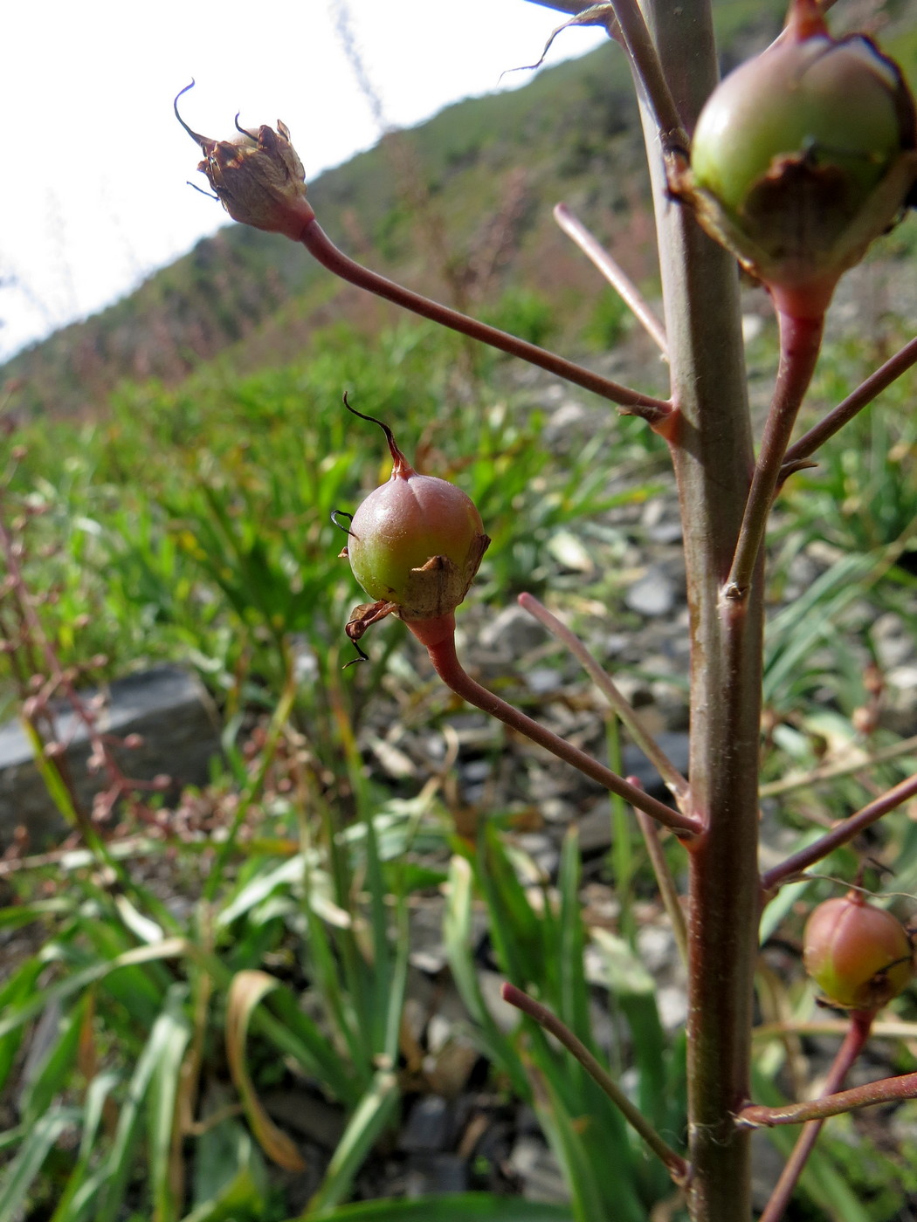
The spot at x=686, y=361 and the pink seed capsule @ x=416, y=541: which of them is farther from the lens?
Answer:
The spot at x=686, y=361.
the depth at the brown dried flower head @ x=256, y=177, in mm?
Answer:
108 mm.
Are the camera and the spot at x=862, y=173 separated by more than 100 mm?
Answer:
No.
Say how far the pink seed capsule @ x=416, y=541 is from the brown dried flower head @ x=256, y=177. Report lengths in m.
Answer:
0.040 m.
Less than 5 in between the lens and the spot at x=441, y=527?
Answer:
Yes.
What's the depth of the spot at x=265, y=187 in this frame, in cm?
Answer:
10.8 cm.
